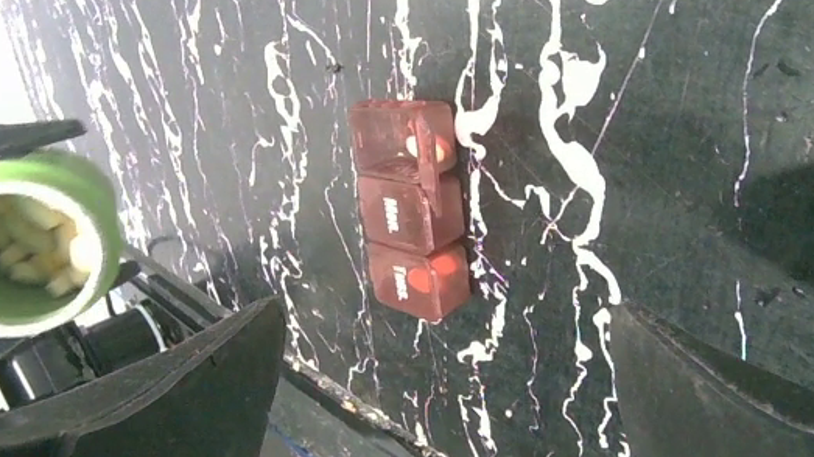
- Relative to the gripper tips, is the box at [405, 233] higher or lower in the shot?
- Higher.
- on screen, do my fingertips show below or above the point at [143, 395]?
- Above.
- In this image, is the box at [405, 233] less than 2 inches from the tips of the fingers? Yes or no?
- No.
